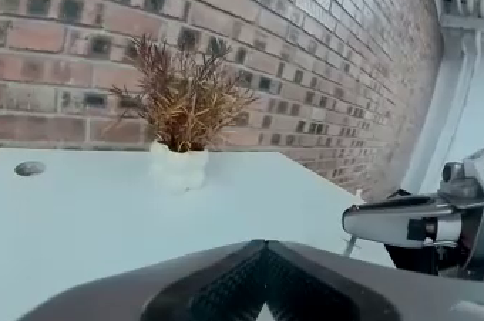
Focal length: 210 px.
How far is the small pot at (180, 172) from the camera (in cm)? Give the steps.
True span ≈ 9.4 cm
Opposite edges: (152, 164), (203, 173)
Span in the image = √((203 − 152)² + (173 − 164)²) = 52 px
Depth = focal length × true span / span in the image = 210 × 9.4 / 52 = 38.0 cm
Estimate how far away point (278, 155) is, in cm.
75.5
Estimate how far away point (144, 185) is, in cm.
35.9
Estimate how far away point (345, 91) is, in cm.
95.4
